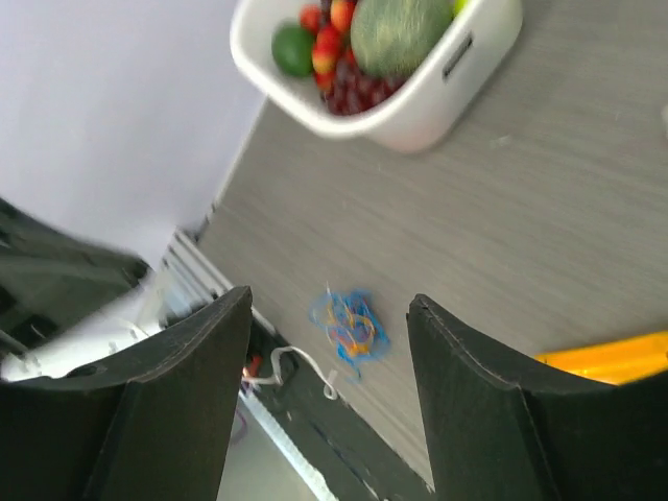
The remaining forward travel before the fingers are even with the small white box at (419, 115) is 305 mm.
